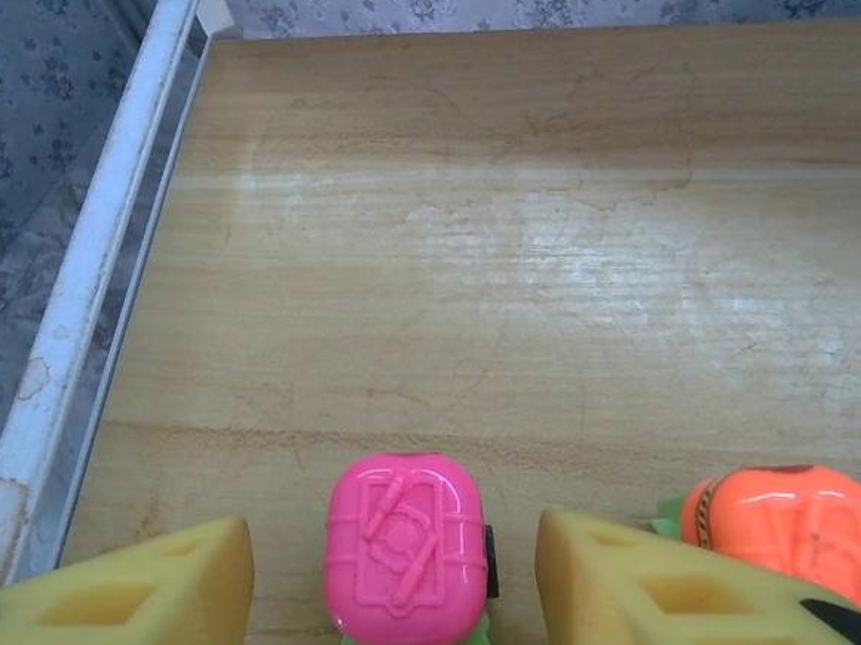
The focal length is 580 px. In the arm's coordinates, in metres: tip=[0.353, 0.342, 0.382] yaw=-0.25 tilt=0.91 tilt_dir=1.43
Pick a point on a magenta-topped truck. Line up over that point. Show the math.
Magenta-topped truck: pixel (404, 550)
Spot straight below the gripper: (394, 541)
Gap right in the picture ≈ 0.003 m
Gap up in the picture ≈ -0.002 m
Picture right, in the arm's axes = (cos(yaw), sin(yaw)) = (cos(-0.25), sin(-0.25)) = (0.969, -0.247)
Picture up, in the arm's axes = (-sin(yaw), cos(yaw)) = (0.247, 0.969)
Move = gap right × picture right + gap up × picture up = 0.003 × (0.969, -0.247) + (-0.002) × (0.247, 0.969) = (0.002, -0.003) m
Target = tip + move = (0.353, 0.342) + (0.002, -0.003) = (0.355, 0.339) m
Distance to move = √(0.002² + (-0.003)²) = 0.004 m
Lined up to begin with (within 0.02 m)? 0.004 < 0.02, so yes
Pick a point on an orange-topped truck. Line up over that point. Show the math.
Orange-topped truck: pixel (780, 527)
Spot straight below the gripper: (394, 541)
Gap right in the picture ≈ 0.055 m
Gap up in the picture ≈ -0.001 m
Picture right, in the arm's axes = (cos(yaw), sin(yaw)) = (cos(-0.25), sin(-0.25)) = (0.969, -0.247)
Picture up, in the arm's axes = (-sin(yaw), cos(yaw)) = (0.247, 0.969)
Move = gap right × picture right + gap up × picture up = 0.055 × (0.969, -0.247) + (-0.001) × (0.247, 0.969) = (0.053, -0.015) m
Target = tip + move = (0.353, 0.342) + (0.053, -0.015) = (0.406, 0.327) m
Distance to move = √(0.053² + (-0.015)²) = 0.055 m
Lined up to begin with (within 0.02 m)? 0.055 ≥ 0.02, so no
